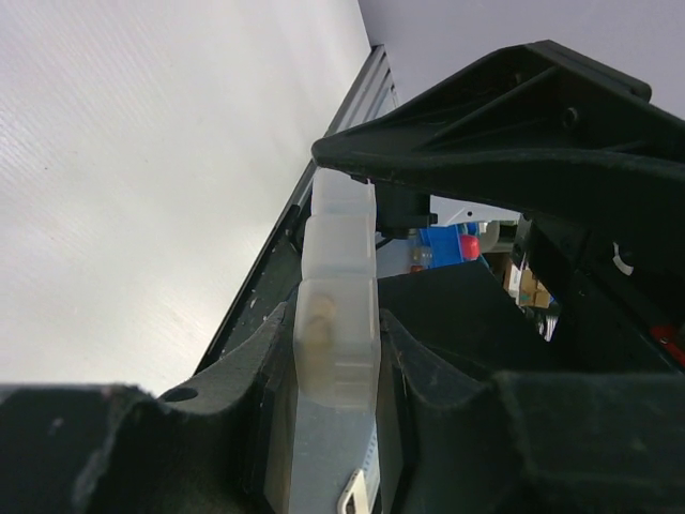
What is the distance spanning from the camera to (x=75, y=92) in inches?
10.27

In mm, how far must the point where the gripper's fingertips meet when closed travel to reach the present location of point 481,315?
68

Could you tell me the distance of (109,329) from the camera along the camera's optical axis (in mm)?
293

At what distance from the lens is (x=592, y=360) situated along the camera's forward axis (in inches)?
5.63

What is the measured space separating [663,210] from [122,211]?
30.7 centimetres

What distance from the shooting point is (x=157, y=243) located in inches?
12.80

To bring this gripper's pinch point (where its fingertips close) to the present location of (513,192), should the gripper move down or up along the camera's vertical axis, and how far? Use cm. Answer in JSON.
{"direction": "up", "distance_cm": 3.6}

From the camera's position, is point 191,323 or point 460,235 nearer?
point 191,323

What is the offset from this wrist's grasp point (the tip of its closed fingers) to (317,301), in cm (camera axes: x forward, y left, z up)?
(-3.0, 0.4, 0.6)

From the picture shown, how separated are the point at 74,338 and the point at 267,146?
10.16 inches

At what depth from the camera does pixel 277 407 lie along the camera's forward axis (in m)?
0.083

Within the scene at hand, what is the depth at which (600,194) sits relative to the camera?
0.096m

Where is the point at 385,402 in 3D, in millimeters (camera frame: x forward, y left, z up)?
(90, -9, -30)

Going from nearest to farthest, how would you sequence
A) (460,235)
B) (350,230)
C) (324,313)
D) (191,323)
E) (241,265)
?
(324,313), (350,230), (191,323), (241,265), (460,235)

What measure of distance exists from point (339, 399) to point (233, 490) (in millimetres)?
64

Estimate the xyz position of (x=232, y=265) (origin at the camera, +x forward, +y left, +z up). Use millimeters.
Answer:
(405, 107, -6)

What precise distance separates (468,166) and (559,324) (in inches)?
3.22

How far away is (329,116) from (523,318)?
445 mm

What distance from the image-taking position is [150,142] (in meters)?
0.313

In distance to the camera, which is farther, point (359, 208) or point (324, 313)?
point (359, 208)

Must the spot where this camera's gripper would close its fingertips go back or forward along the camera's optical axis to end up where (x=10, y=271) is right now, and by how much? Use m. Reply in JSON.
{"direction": "forward", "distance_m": 0.086}

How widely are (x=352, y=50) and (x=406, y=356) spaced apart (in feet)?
1.975

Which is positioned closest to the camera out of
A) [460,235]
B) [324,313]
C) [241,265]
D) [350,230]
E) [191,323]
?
[324,313]

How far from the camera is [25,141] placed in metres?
0.238

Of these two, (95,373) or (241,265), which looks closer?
(95,373)

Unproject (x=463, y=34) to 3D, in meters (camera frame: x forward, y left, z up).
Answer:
(0.641, -0.185, 0.345)

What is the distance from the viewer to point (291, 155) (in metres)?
0.483
